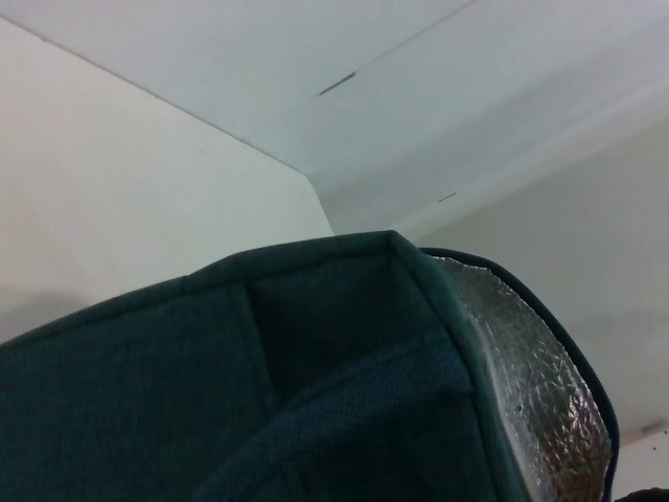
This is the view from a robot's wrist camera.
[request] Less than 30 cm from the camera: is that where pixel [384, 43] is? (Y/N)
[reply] N.
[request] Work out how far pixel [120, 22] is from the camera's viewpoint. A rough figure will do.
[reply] 44 cm.
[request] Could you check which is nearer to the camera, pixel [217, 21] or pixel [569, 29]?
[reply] Pixel [217, 21].
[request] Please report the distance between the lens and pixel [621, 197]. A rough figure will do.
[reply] 145 cm.
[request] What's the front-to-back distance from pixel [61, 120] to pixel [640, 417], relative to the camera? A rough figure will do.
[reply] 110 cm.
